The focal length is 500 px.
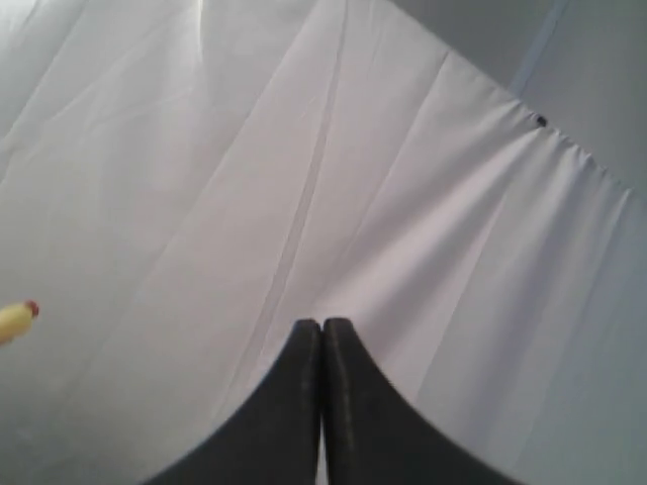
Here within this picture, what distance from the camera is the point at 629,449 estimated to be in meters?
1.071

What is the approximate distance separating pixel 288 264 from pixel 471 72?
56.4 centimetres

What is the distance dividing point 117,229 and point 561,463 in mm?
959

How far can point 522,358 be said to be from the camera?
1005 mm

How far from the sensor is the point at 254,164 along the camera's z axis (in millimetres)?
857

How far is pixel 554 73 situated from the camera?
1173 mm

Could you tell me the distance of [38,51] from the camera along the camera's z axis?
75.1cm

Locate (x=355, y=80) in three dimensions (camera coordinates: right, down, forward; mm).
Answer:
(64, -270, 957)

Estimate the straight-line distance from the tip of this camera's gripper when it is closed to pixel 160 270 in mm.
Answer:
715

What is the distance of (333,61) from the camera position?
0.938 metres

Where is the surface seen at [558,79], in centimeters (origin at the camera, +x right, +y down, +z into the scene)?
(55.3, -33.2, 117.5)

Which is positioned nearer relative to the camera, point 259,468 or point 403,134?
point 259,468

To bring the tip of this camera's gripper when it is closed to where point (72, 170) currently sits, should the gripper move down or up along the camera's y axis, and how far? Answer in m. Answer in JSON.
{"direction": "up", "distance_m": 0.109}

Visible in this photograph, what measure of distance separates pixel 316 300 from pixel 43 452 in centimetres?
47.2

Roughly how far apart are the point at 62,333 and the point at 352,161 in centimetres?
55.6

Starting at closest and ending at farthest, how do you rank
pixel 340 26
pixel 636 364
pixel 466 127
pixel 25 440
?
1. pixel 25 440
2. pixel 340 26
3. pixel 466 127
4. pixel 636 364

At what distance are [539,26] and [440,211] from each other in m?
0.550

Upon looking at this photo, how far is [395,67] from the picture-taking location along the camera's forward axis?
99.1cm

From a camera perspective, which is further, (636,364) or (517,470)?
(636,364)

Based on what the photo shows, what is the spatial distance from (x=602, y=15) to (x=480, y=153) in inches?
21.37

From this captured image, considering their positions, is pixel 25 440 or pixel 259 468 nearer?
pixel 259 468

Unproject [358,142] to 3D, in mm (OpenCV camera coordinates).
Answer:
(69, -147, 938)

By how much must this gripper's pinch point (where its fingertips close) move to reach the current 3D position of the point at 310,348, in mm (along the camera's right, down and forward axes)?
(-2, -7, -21)

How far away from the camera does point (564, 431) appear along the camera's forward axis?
102.1cm

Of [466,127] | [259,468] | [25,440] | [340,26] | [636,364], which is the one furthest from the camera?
[636,364]

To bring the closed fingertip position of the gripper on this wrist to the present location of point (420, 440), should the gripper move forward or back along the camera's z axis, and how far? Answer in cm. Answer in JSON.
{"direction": "back", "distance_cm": 5.1}

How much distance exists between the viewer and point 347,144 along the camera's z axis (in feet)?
3.052
